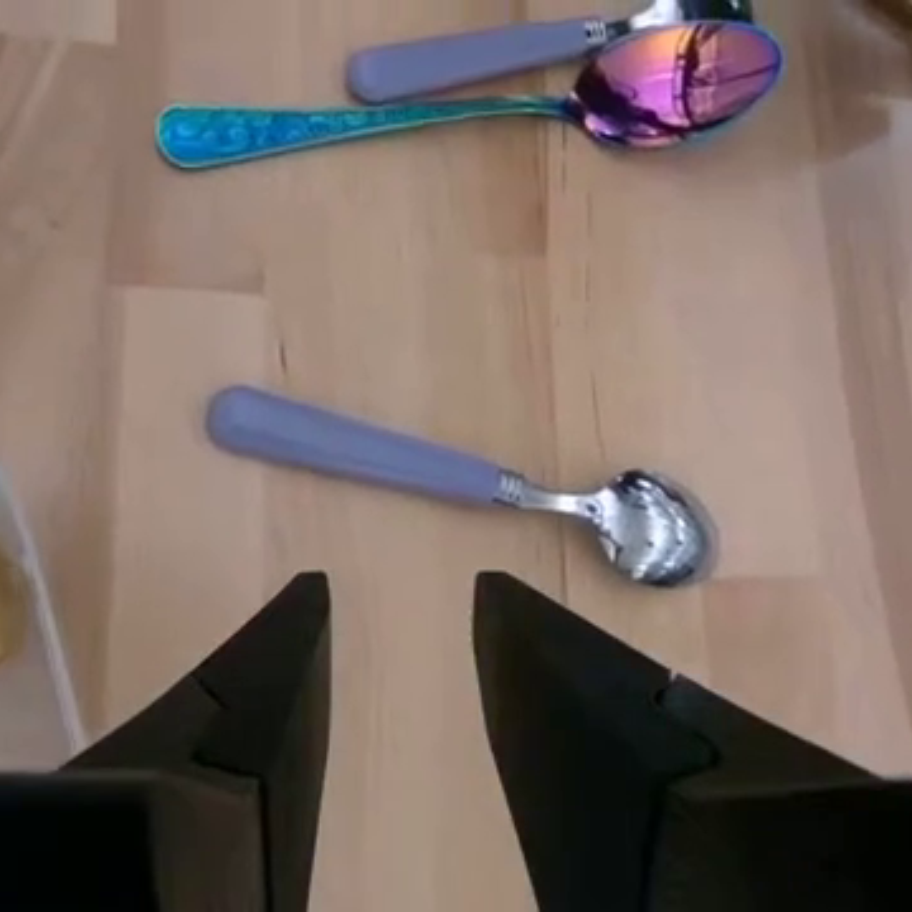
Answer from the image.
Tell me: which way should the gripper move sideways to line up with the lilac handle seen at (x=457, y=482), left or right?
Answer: right
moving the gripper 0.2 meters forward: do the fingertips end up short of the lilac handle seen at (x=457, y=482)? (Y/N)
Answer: N
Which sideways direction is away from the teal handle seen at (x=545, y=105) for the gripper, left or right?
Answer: left
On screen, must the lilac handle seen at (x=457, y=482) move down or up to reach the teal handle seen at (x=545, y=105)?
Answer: up
